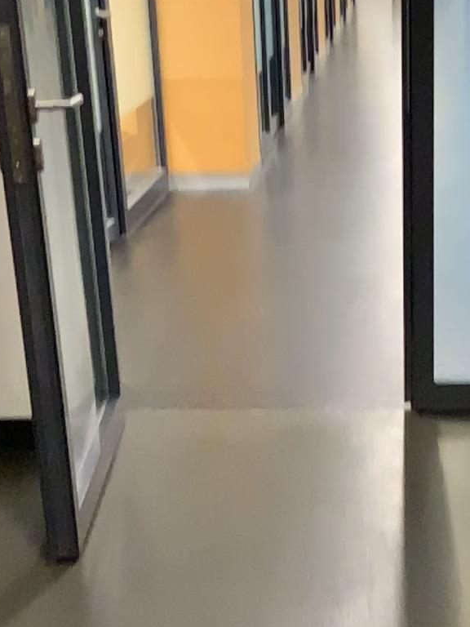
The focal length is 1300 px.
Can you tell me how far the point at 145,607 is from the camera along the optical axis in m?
2.86

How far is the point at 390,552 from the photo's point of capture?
306 cm

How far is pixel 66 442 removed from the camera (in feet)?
11.1

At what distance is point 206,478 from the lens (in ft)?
11.6

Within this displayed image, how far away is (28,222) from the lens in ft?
9.12

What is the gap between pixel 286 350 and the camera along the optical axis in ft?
14.9

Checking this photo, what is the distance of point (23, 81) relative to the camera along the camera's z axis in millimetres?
2745
